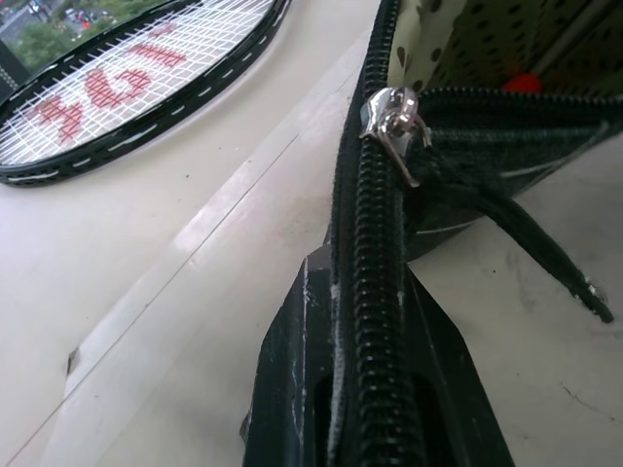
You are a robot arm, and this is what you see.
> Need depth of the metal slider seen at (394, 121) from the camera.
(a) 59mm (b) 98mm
a
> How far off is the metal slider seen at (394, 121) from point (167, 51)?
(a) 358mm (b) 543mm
a
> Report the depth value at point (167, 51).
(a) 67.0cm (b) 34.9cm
b
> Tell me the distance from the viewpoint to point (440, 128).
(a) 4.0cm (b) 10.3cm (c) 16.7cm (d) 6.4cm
d
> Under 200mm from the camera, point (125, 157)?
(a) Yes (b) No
b
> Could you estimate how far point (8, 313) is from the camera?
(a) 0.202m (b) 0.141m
a
